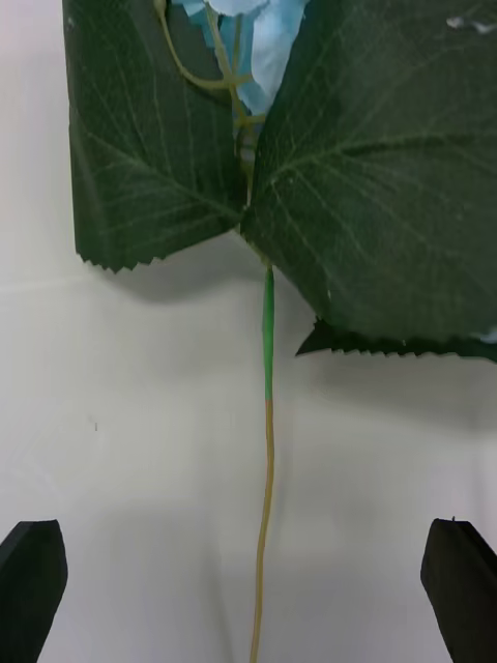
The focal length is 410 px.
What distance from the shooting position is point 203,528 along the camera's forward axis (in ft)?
0.58

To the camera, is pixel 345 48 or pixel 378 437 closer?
pixel 345 48

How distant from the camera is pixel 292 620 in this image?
0.18 m

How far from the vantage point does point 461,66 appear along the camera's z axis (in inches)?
3.41

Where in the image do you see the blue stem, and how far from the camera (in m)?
[266, 487], 0.178 m

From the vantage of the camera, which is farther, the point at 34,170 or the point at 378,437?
the point at 378,437

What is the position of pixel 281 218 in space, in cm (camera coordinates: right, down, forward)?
(0.8, -2.7, 9.8)

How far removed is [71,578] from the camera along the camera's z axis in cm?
17.1

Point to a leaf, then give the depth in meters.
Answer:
(155, 155), 0.122 meters

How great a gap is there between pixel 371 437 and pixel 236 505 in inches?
2.64

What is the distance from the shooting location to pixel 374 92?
0.286 ft

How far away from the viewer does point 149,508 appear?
0.567ft

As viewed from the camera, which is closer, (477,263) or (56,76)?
(477,263)

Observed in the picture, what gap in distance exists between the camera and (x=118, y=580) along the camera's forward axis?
17.3cm

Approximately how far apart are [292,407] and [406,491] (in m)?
0.07

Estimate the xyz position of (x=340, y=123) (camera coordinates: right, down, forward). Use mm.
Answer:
(21, -46, 89)

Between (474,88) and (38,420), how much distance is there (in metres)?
0.18

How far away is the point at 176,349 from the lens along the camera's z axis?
17.0 centimetres

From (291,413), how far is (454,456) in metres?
0.08
